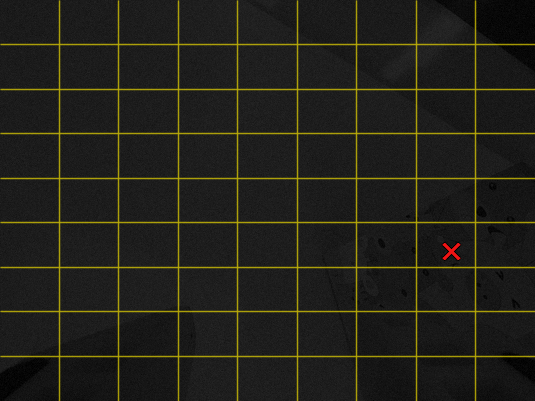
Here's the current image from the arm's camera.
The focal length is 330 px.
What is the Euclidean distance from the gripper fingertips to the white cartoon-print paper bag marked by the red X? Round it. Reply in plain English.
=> Distance from the fingertips to the white cartoon-print paper bag marked by the red X: 0.18 meters.
